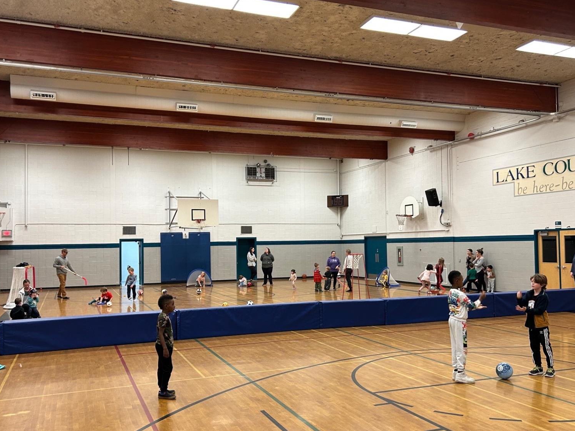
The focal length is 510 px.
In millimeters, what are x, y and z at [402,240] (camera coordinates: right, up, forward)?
(5479, -1204, 24272)

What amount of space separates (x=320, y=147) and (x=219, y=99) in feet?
28.5

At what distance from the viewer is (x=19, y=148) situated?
2344 centimetres

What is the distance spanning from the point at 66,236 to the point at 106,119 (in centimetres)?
821

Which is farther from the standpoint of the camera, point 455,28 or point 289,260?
point 289,260

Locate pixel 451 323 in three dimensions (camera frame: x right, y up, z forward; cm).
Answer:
(235, -155, 727)

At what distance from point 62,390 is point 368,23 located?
29.2 feet

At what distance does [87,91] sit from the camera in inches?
577

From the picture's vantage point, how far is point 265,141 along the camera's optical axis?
77.5 ft

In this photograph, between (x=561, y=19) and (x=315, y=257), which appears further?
(x=315, y=257)

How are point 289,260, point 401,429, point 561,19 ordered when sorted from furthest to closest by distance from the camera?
point 289,260 → point 561,19 → point 401,429

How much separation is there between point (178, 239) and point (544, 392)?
21.2 metres

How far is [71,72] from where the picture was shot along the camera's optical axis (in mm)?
11889

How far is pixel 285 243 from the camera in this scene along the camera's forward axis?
92.7 ft

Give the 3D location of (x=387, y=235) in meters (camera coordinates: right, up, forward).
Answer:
(4.99, -1.02, 25.55)

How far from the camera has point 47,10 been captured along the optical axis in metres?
10.2

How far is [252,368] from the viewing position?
832cm

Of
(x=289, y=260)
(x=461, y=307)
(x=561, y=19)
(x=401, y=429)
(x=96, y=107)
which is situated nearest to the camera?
(x=401, y=429)

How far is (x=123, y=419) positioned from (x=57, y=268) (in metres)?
14.3

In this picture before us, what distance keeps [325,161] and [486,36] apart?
58.7ft

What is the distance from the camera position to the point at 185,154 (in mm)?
26377

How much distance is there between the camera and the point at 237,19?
35.2 feet
